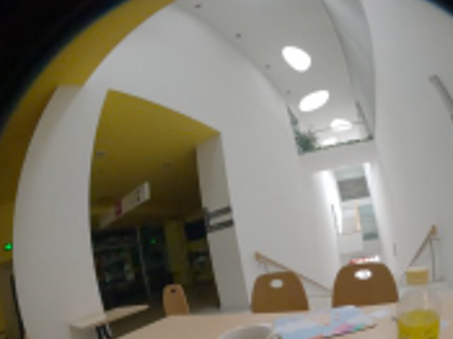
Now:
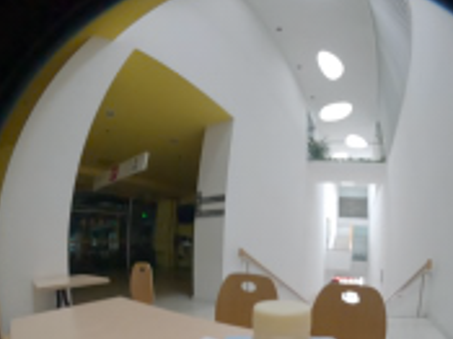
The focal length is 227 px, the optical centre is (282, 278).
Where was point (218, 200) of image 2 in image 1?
[225, 212]
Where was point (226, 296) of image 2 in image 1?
[257, 295]
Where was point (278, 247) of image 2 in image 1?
[290, 243]
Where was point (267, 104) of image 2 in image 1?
[248, 111]
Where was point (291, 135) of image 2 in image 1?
[277, 134]
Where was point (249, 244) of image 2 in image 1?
[263, 246]
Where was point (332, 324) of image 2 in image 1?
[352, 299]
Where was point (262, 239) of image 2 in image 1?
[274, 239]
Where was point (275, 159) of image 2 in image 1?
[268, 160]
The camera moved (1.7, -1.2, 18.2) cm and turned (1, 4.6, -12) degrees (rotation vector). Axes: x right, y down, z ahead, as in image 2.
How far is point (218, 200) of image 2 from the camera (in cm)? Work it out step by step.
Match in image 1: (225, 212)
Lens distortion: too large to triangulate
Depth ≈ 341.8 cm
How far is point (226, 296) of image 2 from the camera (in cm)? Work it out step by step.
Match in image 1: (257, 295)
Lens distortion: small
Without the rotation = (257, 295) rotated by (-1, -4.6, 12) degrees = (235, 292)
Shift in x = 235 − 226 = 9 px, too small to triangulate
Depth ≈ 123.1 cm
